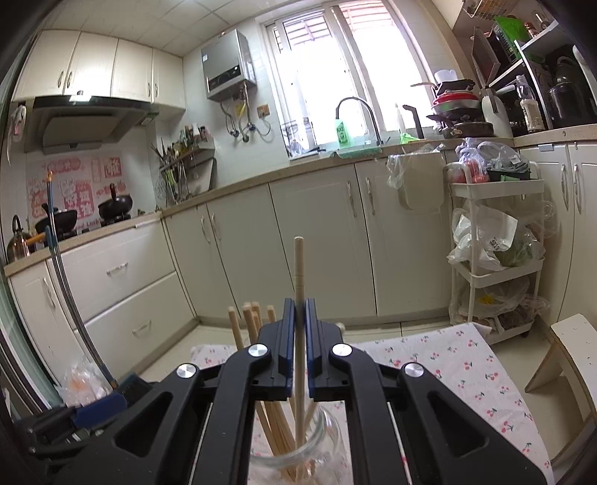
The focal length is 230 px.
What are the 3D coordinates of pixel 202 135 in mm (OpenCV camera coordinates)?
(-738, -868, 1473)

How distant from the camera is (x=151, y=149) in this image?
156.8cm

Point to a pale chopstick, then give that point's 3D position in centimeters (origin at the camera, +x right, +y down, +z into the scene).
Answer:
[299,269], at (-0.1, 1.0, 12.6)

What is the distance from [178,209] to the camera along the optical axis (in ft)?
3.788

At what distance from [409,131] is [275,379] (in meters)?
1.550

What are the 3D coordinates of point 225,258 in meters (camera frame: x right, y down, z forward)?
(-0.389, 0.042, 1.150)

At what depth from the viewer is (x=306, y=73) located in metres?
1.326

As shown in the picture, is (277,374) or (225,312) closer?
(277,374)

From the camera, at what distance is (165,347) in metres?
1.096

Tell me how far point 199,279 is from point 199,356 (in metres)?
0.972

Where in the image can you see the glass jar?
[299,463]

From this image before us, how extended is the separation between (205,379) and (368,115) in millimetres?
1574

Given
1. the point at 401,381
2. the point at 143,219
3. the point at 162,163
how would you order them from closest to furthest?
the point at 401,381 < the point at 143,219 < the point at 162,163

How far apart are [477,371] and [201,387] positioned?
12.30 inches

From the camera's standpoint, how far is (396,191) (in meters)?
0.793

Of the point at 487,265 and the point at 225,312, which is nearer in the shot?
the point at 487,265

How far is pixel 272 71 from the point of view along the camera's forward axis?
1.313 metres

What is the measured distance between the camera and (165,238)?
4.036 feet

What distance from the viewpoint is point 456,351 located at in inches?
9.69
